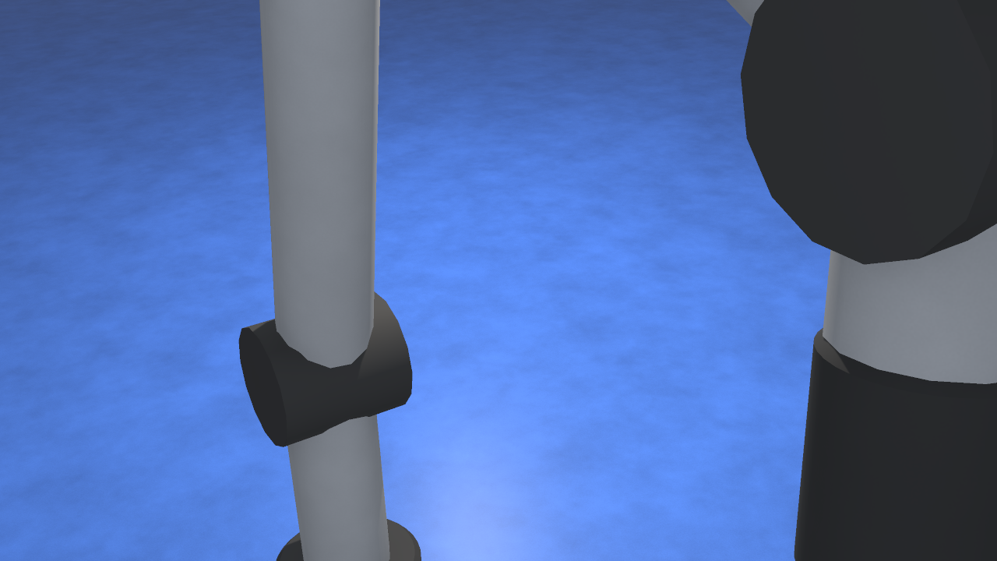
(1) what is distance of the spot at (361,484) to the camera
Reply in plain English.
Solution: 0.695 m.
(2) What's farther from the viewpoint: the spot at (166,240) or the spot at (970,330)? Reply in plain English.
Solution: The spot at (166,240), it's more distant.
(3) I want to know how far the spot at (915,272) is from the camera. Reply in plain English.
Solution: The depth is 0.269 m.
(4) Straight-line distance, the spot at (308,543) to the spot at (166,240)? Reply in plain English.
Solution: Roughly 0.684 m in a straight line.
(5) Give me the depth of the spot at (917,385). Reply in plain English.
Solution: It's about 0.275 m away.
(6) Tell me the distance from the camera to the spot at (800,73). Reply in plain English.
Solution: The spot at (800,73) sits about 0.271 m away.
